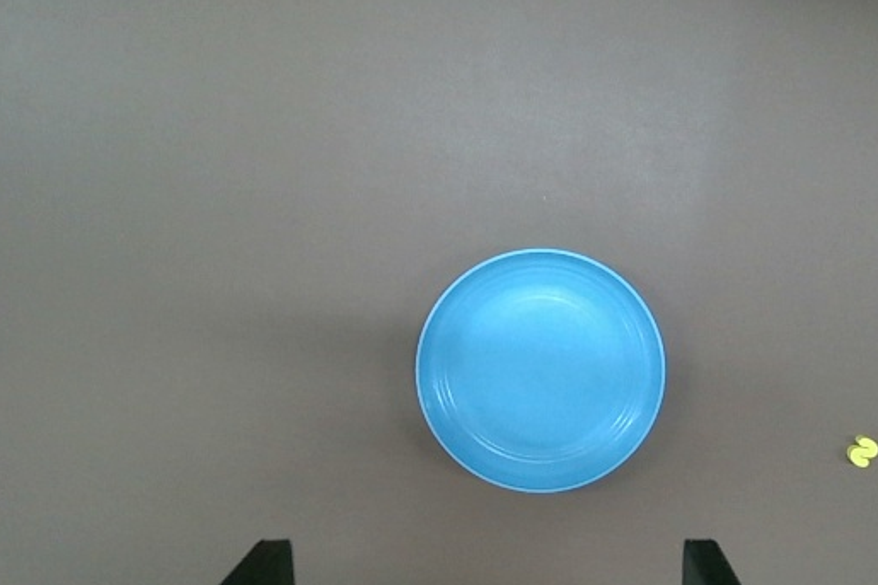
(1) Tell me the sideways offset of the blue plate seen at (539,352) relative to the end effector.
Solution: right: 1.6 cm
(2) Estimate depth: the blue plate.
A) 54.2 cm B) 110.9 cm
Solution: A) 54.2 cm
